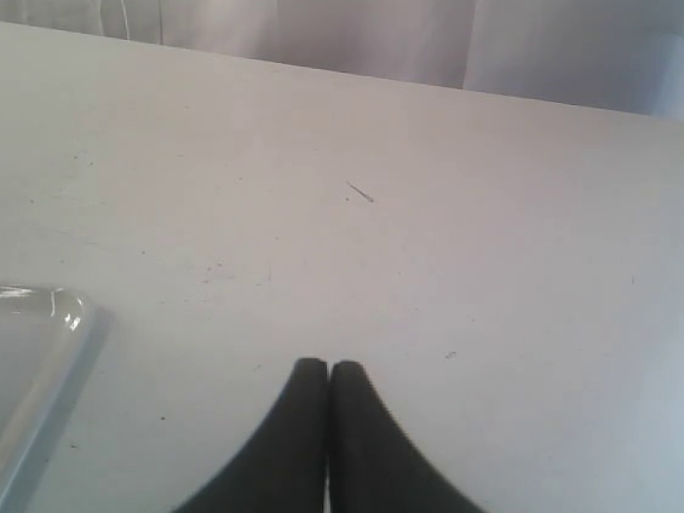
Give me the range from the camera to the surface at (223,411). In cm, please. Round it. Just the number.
31
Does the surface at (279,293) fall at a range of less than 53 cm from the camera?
Yes
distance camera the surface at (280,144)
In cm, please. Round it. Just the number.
54
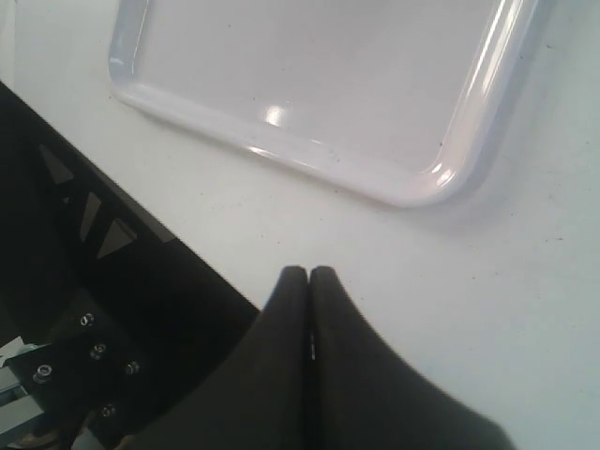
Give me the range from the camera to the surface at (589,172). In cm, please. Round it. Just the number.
22
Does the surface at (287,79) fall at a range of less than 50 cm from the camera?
Yes
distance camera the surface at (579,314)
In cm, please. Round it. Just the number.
22
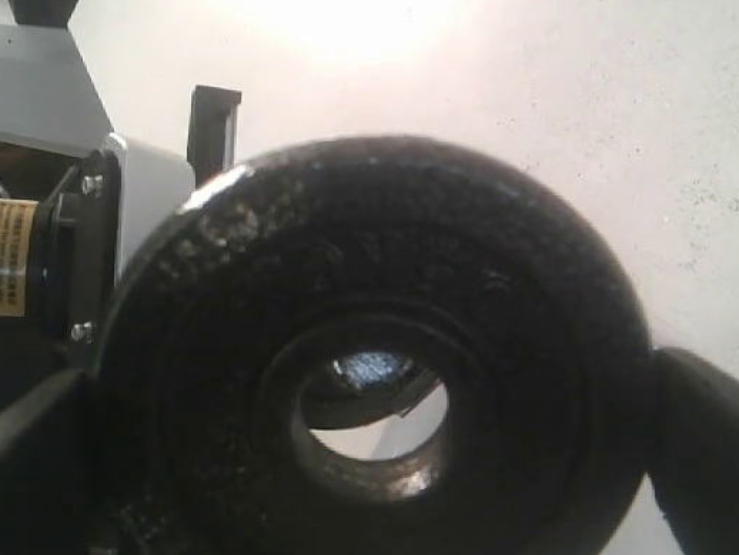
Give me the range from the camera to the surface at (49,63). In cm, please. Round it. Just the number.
129
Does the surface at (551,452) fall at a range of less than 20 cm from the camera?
Yes
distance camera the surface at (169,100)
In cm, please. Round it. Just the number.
73
